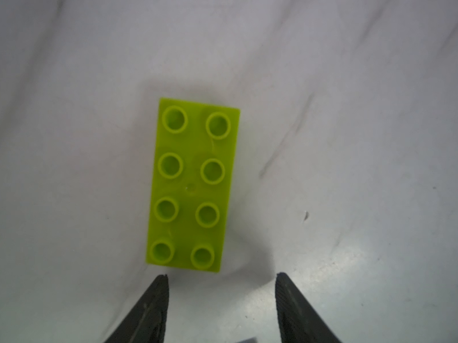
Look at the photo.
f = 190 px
How should I move — left/right, up/down — so the gripper aims at the long lime-green plastic brick at x=192, y=184, in cm?
Answer: left: 1.0cm; up: 5.0cm
